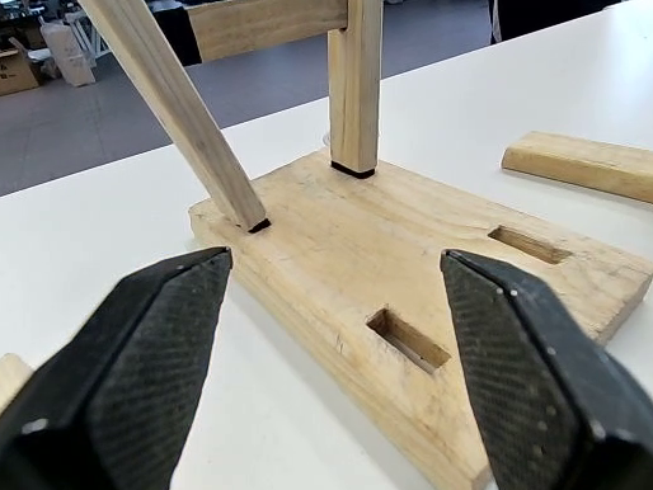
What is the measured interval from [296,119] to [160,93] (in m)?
0.288

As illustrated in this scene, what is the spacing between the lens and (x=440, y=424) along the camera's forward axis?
0.127 metres

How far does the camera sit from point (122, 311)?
65 millimetres

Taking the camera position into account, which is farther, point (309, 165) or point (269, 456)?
point (309, 165)

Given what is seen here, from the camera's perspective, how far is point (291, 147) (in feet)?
1.292

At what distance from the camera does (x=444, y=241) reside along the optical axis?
0.670ft

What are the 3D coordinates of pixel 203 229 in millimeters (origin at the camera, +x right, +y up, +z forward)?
(-80, 11, 257)

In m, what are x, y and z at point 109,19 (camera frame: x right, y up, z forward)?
(-0.088, 0.092, 0.161)

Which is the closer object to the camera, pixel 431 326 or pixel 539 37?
pixel 431 326

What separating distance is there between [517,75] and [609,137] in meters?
0.193

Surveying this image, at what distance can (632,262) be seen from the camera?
0.172m

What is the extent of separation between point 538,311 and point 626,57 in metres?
0.597

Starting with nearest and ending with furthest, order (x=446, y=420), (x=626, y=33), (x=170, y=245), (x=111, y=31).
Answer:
(x=446, y=420) < (x=111, y=31) < (x=170, y=245) < (x=626, y=33)

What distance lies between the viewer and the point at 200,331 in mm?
83

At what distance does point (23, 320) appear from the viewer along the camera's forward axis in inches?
9.54

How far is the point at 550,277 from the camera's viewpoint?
172mm

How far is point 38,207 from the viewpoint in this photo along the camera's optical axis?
1.180 feet

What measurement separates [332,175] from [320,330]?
0.473 feet

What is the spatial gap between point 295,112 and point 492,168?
26.1 cm

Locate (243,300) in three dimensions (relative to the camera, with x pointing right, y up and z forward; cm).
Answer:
(-4.9, -3.2, 22.9)

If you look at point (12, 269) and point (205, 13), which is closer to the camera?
point (205, 13)

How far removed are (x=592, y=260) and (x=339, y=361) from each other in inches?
5.04

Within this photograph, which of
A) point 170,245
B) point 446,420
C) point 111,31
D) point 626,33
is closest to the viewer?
point 446,420
